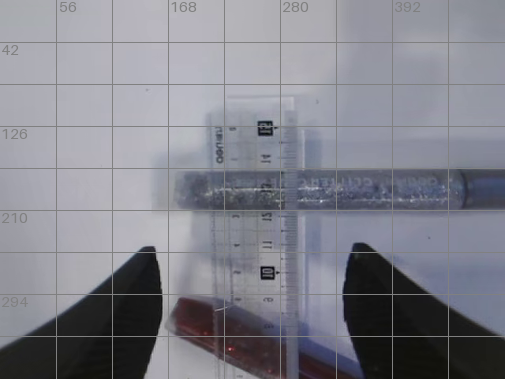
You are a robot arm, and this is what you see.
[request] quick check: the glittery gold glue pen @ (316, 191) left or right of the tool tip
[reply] Right
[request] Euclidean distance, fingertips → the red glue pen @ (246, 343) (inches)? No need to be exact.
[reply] Roughly 2 inches
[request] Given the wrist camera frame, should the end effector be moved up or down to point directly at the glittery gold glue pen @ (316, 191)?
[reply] Up
